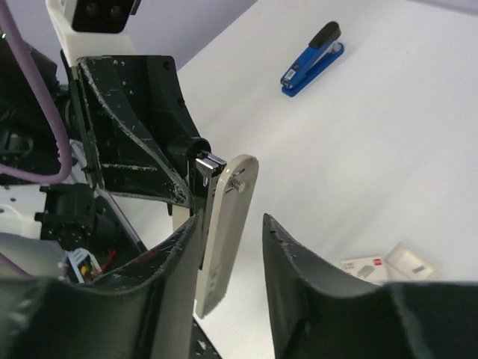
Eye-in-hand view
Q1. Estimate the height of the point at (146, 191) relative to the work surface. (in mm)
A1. About 263 mm.

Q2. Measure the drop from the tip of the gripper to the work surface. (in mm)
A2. About 294 mm.

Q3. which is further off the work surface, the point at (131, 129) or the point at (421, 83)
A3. The point at (131, 129).

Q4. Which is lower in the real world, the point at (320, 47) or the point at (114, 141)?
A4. The point at (320, 47).

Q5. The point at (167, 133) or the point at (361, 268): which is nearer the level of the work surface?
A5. The point at (361, 268).

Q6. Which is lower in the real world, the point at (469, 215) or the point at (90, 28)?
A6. The point at (469, 215).

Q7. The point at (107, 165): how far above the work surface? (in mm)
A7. About 280 mm.

